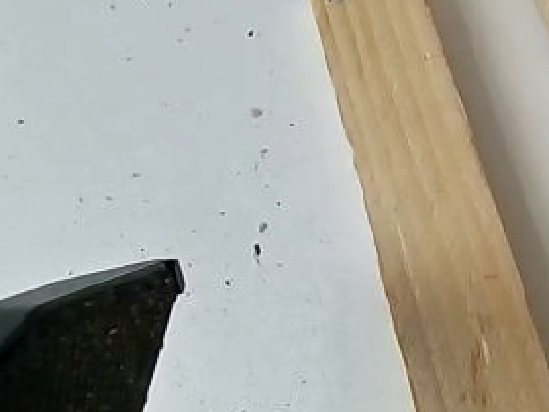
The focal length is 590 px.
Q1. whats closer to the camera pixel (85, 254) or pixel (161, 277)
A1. pixel (161, 277)

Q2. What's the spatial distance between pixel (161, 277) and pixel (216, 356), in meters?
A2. around 0.040 m

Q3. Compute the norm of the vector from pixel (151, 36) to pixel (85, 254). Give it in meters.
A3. around 0.058 m

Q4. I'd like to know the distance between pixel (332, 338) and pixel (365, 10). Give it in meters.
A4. around 0.075 m

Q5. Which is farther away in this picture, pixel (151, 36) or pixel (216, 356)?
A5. pixel (151, 36)

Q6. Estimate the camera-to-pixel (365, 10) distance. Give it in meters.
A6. around 0.138 m

